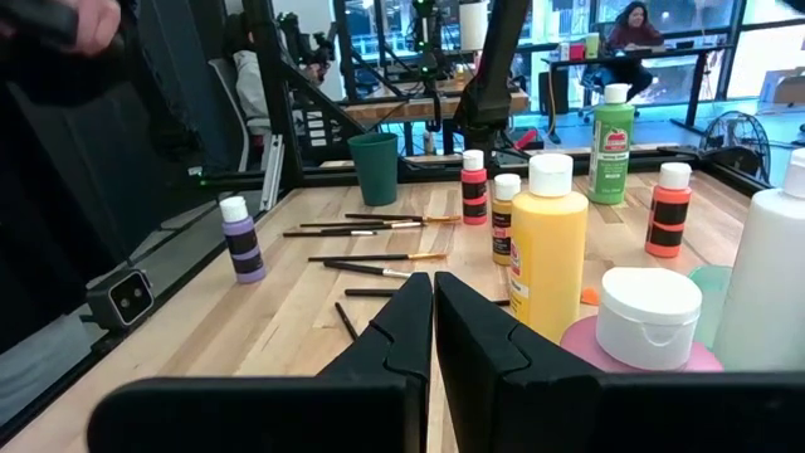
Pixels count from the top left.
Query: Left or right: where is the orange paint bottle at pixel (672, 190) relative to the jaws?
Result: Right
Query: How far the fingers are from the purple bottle at pixel (239, 224)? I need it in m.
Result: Approximately 0.397m
Query: Distance and direction, both horizontal and vertical, from the gripper's aim to the tall white bottle at pixel (759, 344)? I need it in m.
Result: Right by 0.211m / down by 0.101m
Query: how far sideways is the tall yellow bottle at pixel (549, 209) from the tool tip
I need it in m.
Result: Right by 0.083m
Query: In the direction the gripper is pointing, how far off is the orange paint bottle at pixel (672, 190)? I need it in m.
Result: Approximately 0.311m
Query: How much further along its pointing direction must the tool tip go to reach the level of the tall white bottle at pixel (759, 344)? I need it in m.
Result: Approximately 0.114m
